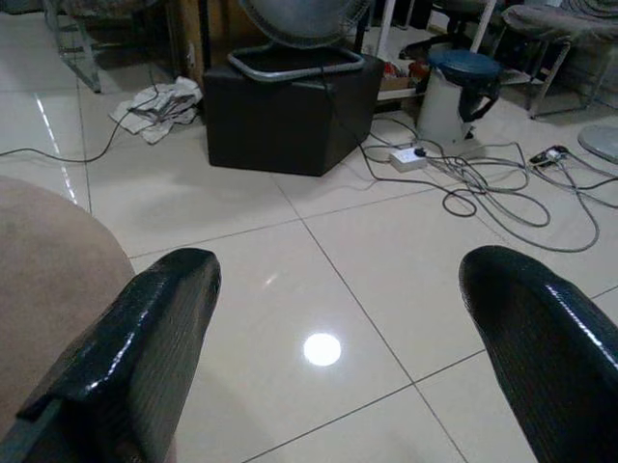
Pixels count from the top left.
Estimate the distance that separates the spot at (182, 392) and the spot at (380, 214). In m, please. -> 1.18 meters
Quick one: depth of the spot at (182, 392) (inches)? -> 3 inches
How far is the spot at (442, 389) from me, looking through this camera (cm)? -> 83 centimeters
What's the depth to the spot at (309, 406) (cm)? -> 77 centimeters
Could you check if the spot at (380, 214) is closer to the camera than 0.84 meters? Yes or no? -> no
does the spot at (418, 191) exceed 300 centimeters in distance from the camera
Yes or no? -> no
